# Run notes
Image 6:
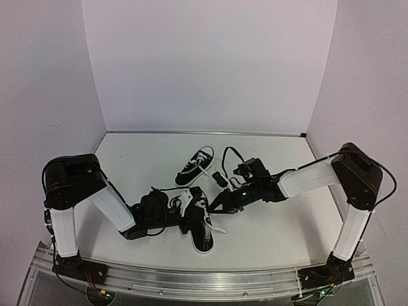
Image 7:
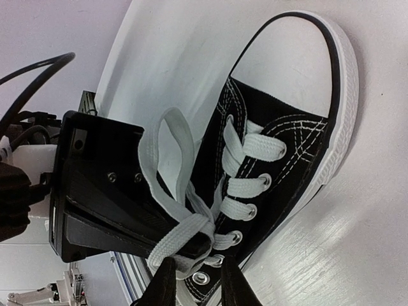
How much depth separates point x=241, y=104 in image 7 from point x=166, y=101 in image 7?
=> About 140 mm
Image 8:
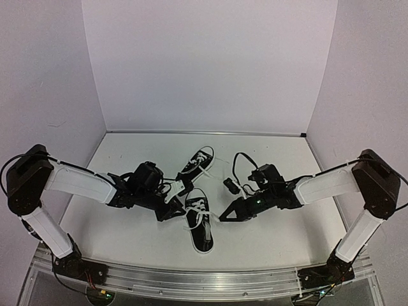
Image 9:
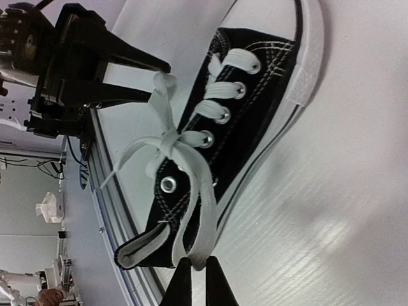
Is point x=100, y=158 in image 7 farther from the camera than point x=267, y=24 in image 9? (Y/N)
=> Y
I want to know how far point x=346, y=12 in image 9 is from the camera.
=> About 105 mm
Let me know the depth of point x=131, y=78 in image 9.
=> About 337 mm
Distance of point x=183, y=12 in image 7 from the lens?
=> About 247 mm
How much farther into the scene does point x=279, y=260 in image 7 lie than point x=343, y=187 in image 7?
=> About 25 mm
